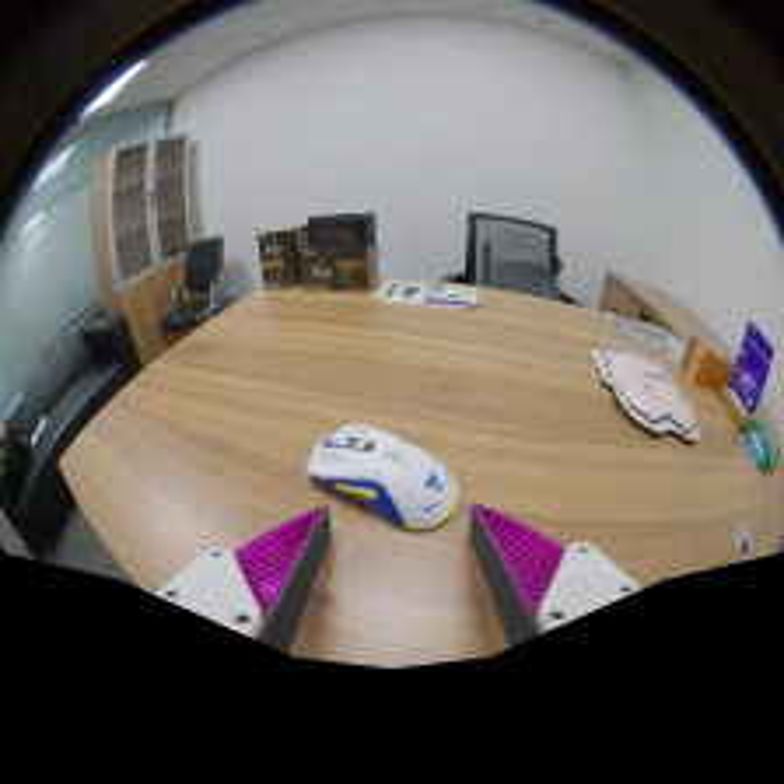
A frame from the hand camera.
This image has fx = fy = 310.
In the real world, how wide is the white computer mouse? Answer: About 0.057 meters
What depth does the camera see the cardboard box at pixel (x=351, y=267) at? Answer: About 0.589 meters
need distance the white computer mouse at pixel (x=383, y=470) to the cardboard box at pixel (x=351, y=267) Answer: About 0.496 meters
